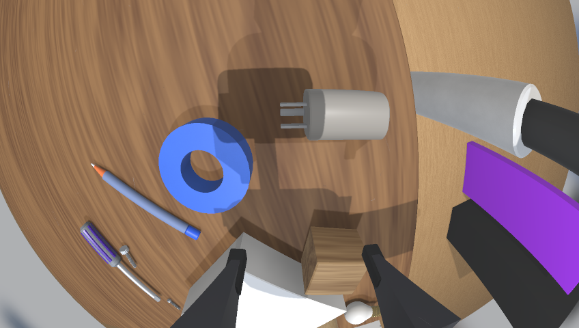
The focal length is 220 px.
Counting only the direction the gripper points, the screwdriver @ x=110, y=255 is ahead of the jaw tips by 2.0 in.
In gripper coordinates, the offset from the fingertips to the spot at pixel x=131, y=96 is 5.2 in to the left, 3.3 in up and 2.5 in forward.
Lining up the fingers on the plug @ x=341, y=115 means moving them 0.8 in to the right and 2.6 in up.
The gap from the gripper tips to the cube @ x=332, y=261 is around 2.0 in.
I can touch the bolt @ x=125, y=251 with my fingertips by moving 7.7 in to the left, 3.0 in down and 2.2 in forward.
